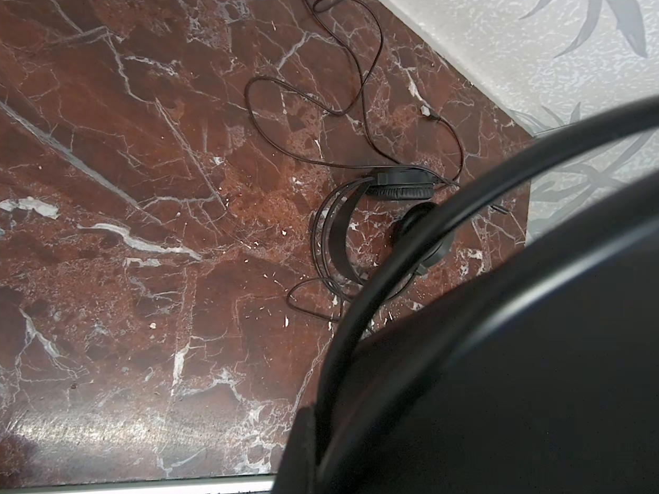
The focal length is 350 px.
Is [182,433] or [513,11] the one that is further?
[513,11]

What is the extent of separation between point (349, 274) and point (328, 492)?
18.78 inches

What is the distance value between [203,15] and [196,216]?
237mm

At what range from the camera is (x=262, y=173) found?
473 mm

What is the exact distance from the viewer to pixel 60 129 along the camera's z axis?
1.149 ft

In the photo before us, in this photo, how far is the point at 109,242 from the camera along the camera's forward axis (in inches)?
14.77

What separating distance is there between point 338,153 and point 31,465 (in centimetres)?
48.3

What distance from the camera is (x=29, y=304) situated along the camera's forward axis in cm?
33.9

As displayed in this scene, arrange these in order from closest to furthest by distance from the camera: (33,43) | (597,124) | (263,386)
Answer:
(597,124) → (33,43) → (263,386)

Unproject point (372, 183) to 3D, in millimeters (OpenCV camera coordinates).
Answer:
(63, -87, 510)

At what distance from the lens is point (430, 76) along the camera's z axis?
667 millimetres

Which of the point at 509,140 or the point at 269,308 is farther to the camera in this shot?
the point at 509,140

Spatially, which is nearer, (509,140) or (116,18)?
(116,18)

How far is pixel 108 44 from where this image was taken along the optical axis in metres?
0.372

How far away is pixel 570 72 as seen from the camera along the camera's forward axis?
0.713 m

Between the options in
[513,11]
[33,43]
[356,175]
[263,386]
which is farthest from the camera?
[513,11]

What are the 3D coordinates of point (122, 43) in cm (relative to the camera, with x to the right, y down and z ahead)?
(-22.9, -21.2, 38.0)

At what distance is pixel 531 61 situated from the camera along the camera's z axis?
710 millimetres

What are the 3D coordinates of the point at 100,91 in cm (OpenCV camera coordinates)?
(-24.5, -15.6, 36.9)

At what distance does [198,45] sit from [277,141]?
145 millimetres

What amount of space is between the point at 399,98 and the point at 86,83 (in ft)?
1.534

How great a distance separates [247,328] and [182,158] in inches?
8.36

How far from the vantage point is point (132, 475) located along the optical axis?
389 millimetres
